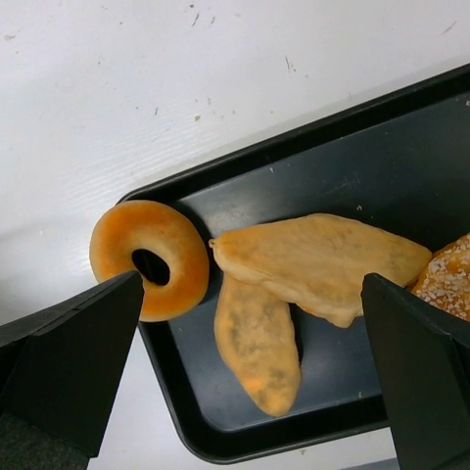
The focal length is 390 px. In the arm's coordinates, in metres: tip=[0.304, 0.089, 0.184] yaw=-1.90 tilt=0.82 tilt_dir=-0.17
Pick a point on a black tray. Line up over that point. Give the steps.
Black tray: pixel (453, 154)
Spot straight below the gripper: (286, 250)
Gap right in the picture ≈ 0.120 m
Gap up in the picture ≈ 0.069 m
Picture right, in the arm's axes = (cos(yaw), sin(yaw)) = (cos(-1.90), sin(-1.90)) = (-0.323, -0.946)
Picture up, in the arm's axes = (-sin(yaw), cos(yaw)) = (0.946, -0.323)
Move = gap right · picture right + gap up · picture up = 0.120 · (-0.323, -0.946) + 0.069 · (0.946, -0.323) = (0.027, -0.136) m
Goal = tip + move = (0.304, 0.089) + (0.027, -0.136) = (0.331, -0.047) m
Length of the move = √(0.027² + (-0.136)²) = 0.139 m
Lined up to begin with (within 0.02 m)? 0.139 ≥ 0.02, so no
